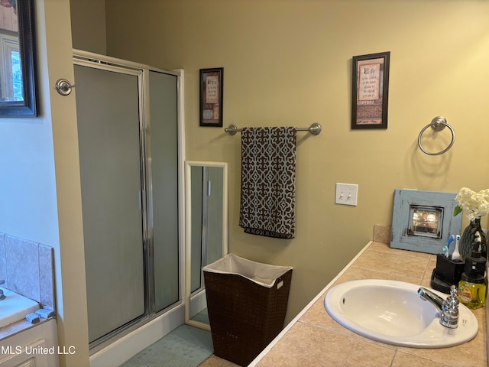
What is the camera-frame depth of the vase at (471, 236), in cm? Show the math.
Opposite edges: (480, 217), (464, 259)
Real span parallel to the image plane: about 16.5 cm
Span in pixels = sqrt((480 - 464)^2 + (259 - 217)^2) = 45 px
Focal length: about 360 px
Distance = focal length * real span / span in pixels = 360 * 16.5 / 45 = 132.0 cm
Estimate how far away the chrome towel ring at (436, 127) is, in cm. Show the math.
Opposite edges: (436, 116), (436, 156)
Real span parallel to the image plane: about 19.2 cm
Span in pixels = 156 - 116 = 40 px
Distance = focal length * real span / span in pixels = 360 * 19.2 / 40 = 172.8 cm
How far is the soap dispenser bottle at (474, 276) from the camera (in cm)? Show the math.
Opposite edges: (475, 235), (474, 309)
Real span parallel to the image plane: about 25.3 cm
Span in pixels = sqrt((475 - 474)^2 + (309 - 235)^2) = 74 px
Distance = focal length * real span / span in pixels = 360 * 25.3 / 74 = 123.1 cm
